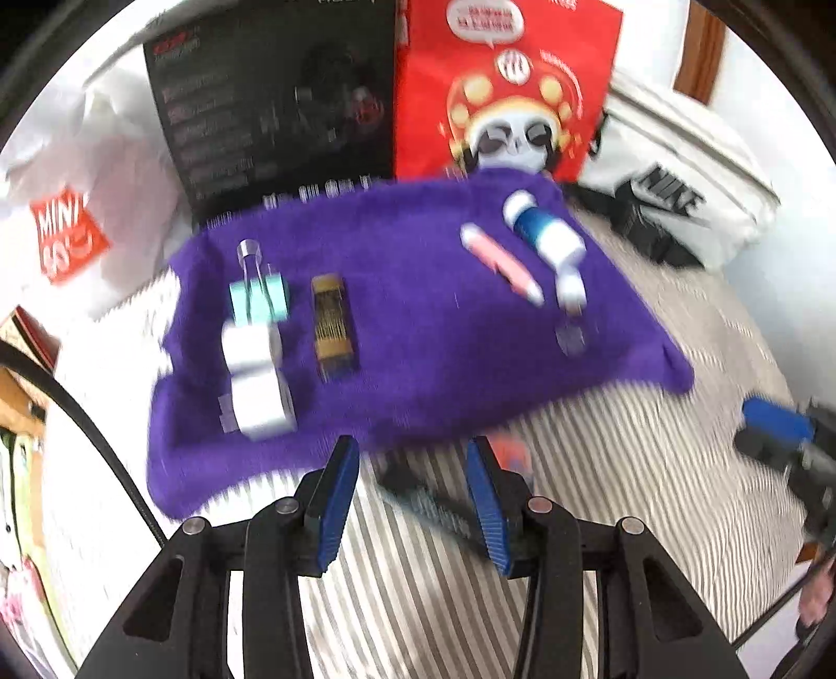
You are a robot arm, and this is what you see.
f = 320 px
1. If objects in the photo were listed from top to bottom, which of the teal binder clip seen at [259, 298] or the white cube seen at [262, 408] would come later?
the white cube
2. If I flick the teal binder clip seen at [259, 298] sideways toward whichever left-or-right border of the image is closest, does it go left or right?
left
